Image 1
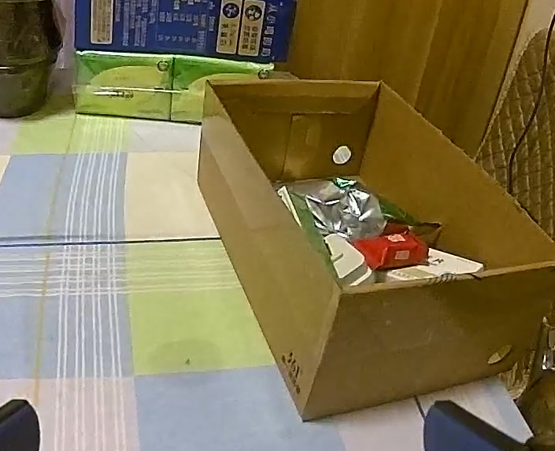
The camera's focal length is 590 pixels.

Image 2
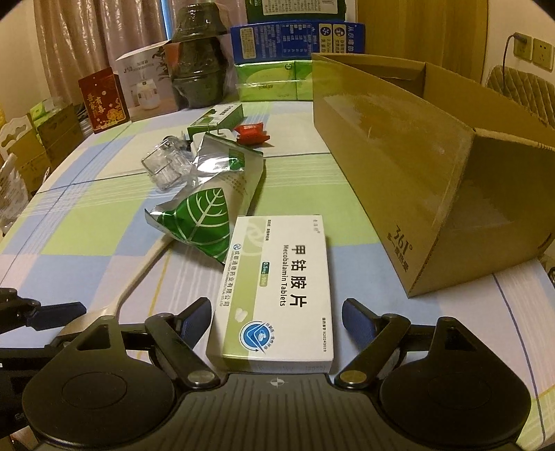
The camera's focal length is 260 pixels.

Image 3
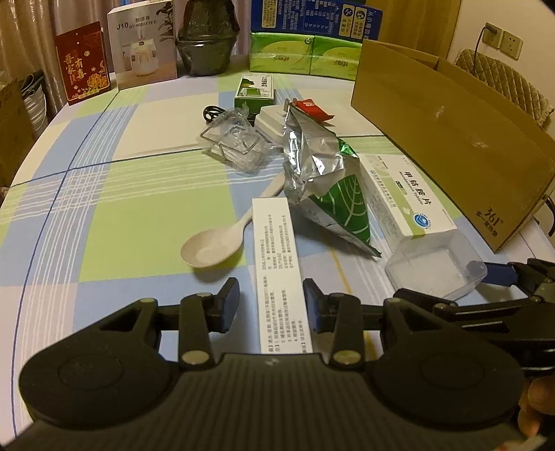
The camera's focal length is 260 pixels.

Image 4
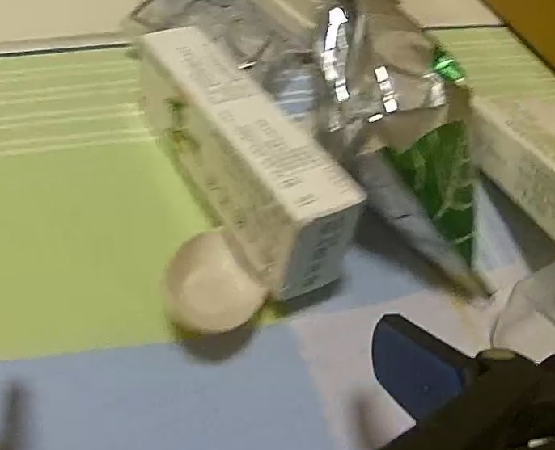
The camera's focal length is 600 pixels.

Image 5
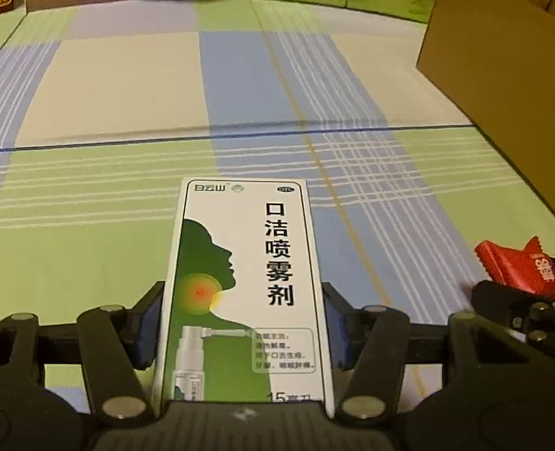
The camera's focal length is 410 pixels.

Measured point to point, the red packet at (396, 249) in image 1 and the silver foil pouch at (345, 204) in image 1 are 10.0cm apart.
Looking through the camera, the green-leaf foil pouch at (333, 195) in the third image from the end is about 19.4cm away.
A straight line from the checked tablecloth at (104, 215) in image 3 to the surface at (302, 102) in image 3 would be 29.5cm long.
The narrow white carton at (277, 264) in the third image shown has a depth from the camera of 15.1cm.
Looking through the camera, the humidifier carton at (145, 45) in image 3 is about 37.5cm away.
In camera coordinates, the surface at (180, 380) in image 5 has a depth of 11.1cm.
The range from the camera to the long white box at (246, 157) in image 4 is 19.4cm.
